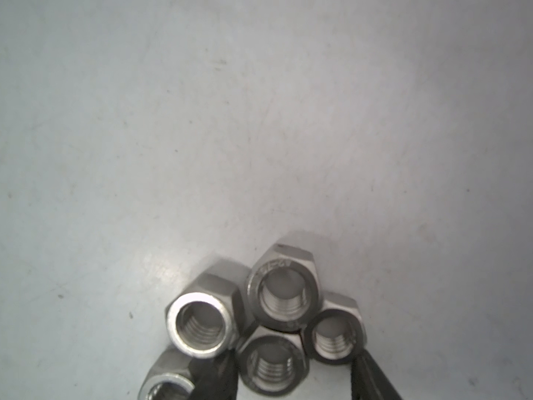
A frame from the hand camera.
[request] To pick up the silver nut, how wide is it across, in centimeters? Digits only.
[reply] 2.5
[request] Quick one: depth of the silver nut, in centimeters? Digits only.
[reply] 8.9
